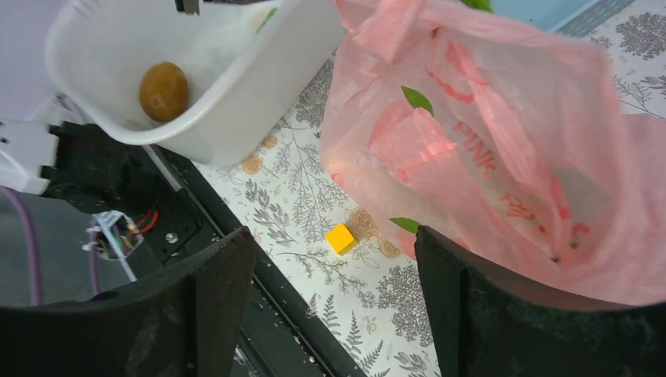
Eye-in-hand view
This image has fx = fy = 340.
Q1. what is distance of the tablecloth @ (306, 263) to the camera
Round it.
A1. Roughly 16 in

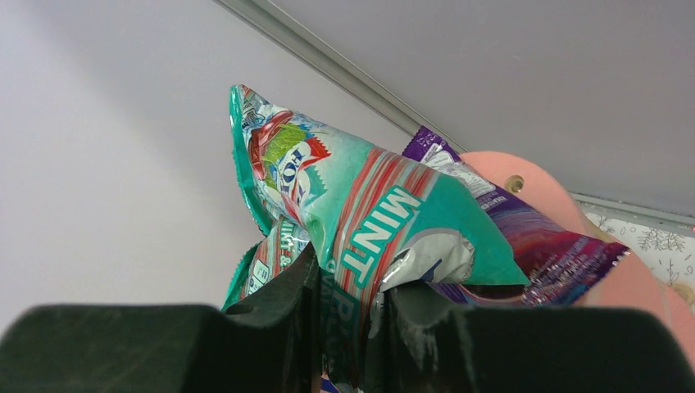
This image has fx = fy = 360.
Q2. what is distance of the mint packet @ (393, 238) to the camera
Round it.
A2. Roughly 4 in

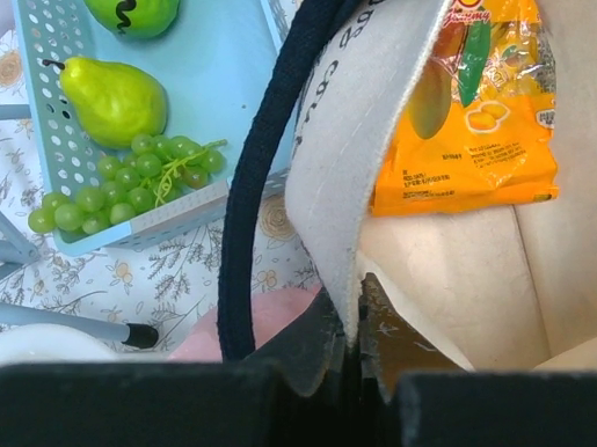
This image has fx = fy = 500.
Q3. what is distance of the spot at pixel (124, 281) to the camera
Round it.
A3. Roughly 18 in

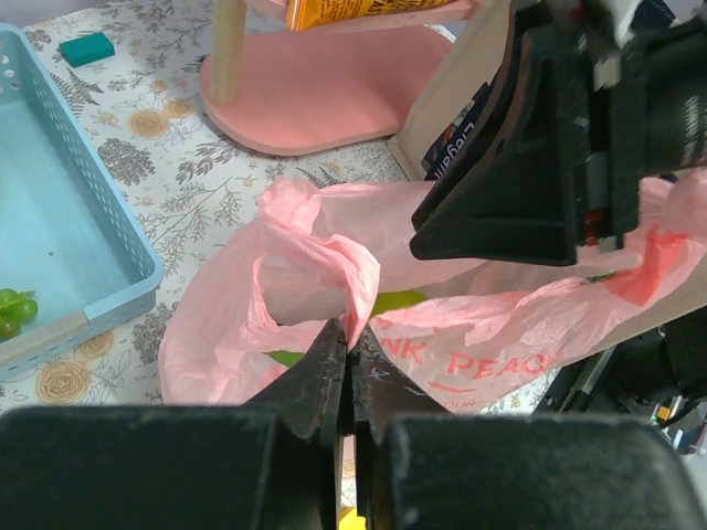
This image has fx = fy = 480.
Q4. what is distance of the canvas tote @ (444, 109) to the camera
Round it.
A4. Roughly 21 in

